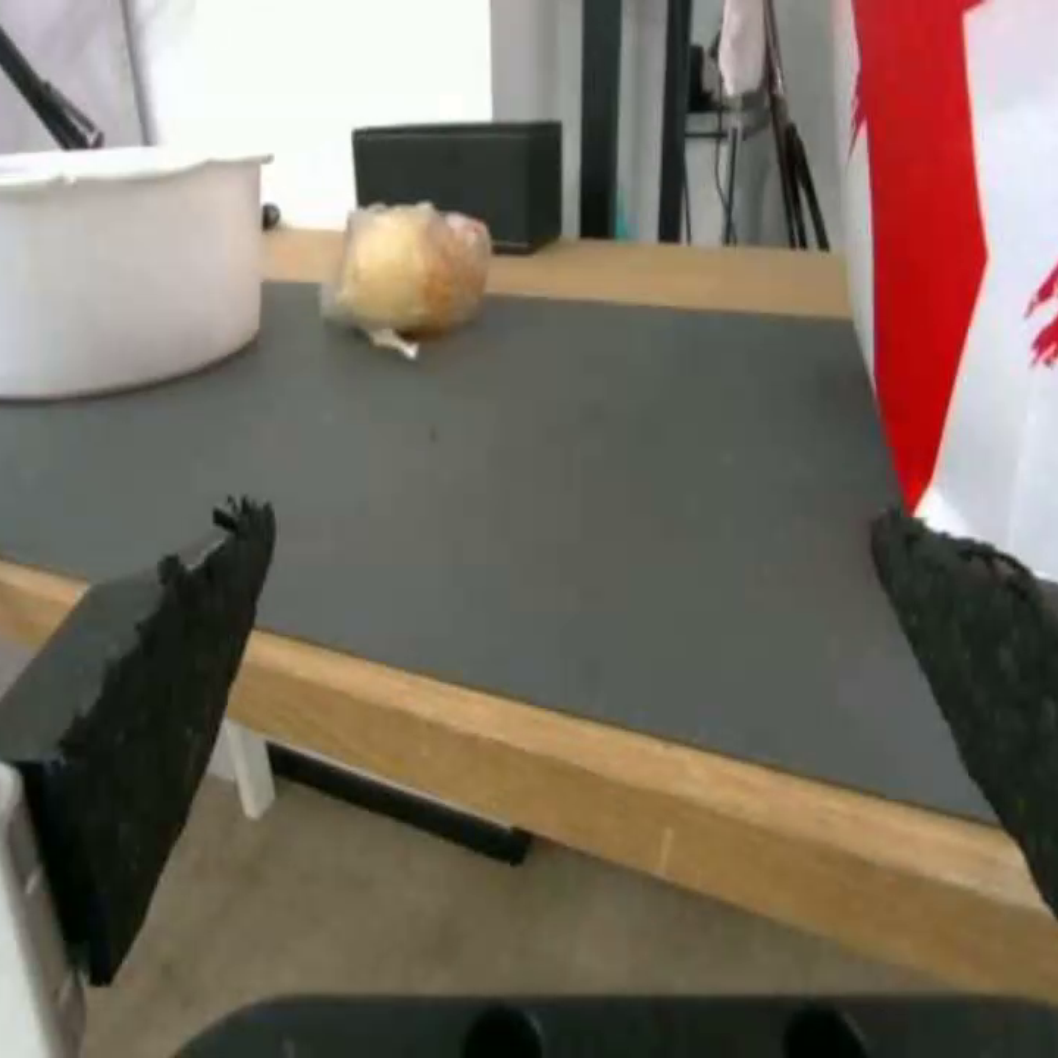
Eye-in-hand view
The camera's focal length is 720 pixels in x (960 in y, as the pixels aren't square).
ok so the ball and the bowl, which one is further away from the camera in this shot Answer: ball
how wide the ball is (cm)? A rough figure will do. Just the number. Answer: 10
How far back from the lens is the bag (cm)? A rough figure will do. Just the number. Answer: 17
